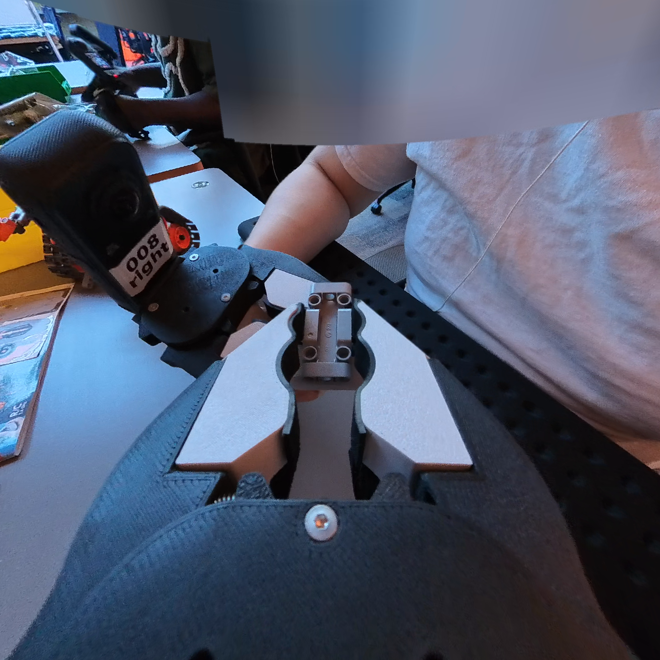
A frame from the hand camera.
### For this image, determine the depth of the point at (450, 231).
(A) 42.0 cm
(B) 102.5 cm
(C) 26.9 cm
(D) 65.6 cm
C

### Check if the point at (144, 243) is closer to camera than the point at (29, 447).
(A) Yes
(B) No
A

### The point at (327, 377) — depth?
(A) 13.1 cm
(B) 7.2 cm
A

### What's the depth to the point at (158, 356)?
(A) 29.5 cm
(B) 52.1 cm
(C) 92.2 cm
A

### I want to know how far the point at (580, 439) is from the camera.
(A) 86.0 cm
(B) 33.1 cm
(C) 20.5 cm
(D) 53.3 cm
C

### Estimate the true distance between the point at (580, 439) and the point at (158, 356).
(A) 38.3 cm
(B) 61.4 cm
A

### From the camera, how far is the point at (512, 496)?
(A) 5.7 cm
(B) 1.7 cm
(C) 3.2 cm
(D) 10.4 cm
A

